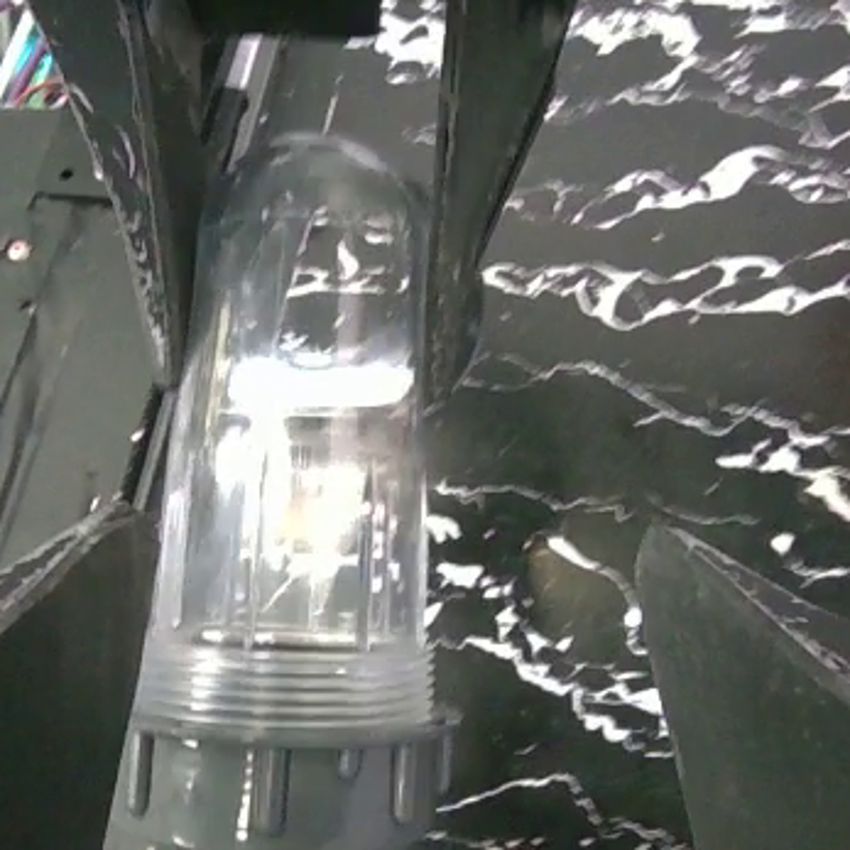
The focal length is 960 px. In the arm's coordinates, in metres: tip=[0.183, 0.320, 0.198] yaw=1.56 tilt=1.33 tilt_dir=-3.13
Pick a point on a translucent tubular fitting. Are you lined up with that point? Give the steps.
Translucent tubular fitting: pixel (285, 628)
Spot straight below the gripper: (403, 597)
Error right in the image ~ -0.020 m
Error up in the image ~ -0.007 m
Image right, in the arm's axes = (cos(yaw), sin(yaw)) = (cos(1.56), sin(1.56)) = (0.011, 1.000)
Image up, in the arm's axes = (-sin(yaw), cos(yaw)) = (-1.000, 0.011)
Move = error right * image right + error up * image up = -0.020 * (0.011, 1.000) + (-0.007) * (-1.000, 0.011) = (0.007, -0.020) m
New position = tip + move = (0.183, 0.320) + (0.007, -0.020) = (0.190, 0.300) m
Distance to move = sqrt(0.007**2 + (-0.020)**2) = 0.021 m
Lined up (within 0.02 m)? 0.021 >= 0.02, so no
